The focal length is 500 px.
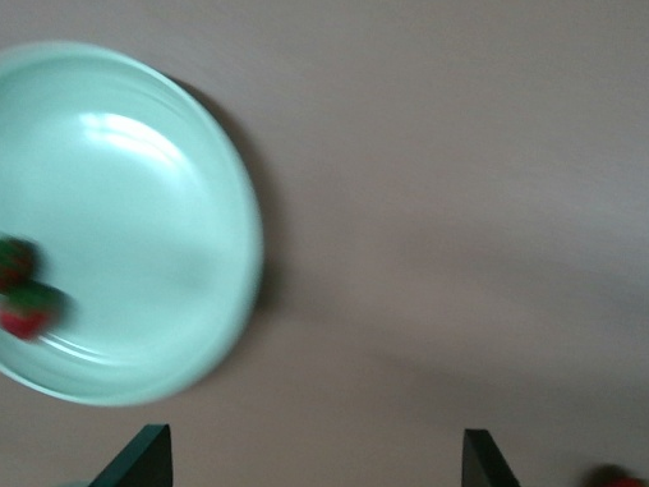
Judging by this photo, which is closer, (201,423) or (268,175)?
(268,175)

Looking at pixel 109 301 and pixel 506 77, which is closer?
pixel 506 77

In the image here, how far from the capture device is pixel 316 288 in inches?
11.59

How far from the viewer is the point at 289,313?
0.980ft

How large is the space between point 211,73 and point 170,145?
46 mm

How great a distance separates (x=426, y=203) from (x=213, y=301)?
0.442 feet

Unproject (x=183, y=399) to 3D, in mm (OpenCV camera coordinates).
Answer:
(-90, 100, 316)

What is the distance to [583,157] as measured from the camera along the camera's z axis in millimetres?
265

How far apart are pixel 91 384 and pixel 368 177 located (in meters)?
0.208

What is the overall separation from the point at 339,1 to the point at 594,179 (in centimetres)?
16.9

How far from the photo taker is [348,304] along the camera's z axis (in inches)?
11.55

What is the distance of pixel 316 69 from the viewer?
27.8 cm

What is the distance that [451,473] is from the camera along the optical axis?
0.300 m

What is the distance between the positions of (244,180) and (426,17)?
130 millimetres

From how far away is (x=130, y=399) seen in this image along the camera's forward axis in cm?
29.0

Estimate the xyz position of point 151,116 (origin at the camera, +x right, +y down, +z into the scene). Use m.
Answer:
(-0.096, -0.070, 0.285)

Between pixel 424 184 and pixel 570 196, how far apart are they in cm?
8.1

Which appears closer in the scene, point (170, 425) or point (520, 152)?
point (520, 152)

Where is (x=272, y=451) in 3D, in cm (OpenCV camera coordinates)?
(-3.3, 13.4, 31.3)

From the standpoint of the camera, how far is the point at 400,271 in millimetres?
287

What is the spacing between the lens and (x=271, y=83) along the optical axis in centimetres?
28.2
